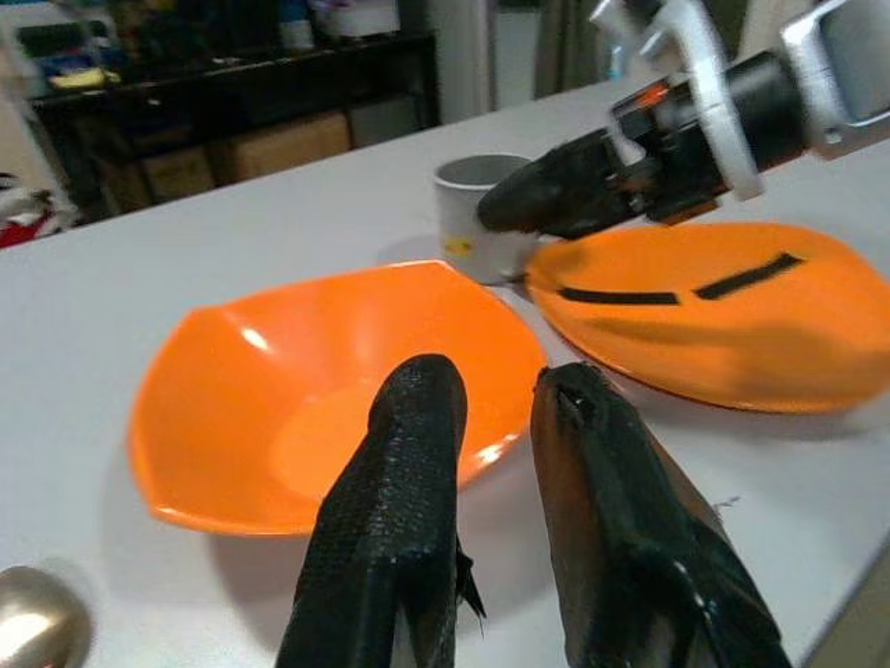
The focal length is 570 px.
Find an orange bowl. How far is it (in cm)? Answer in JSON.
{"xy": [335, 404], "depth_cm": 32.4}
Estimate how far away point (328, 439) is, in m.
0.302
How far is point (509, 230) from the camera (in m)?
0.315
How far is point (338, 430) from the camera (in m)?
0.306
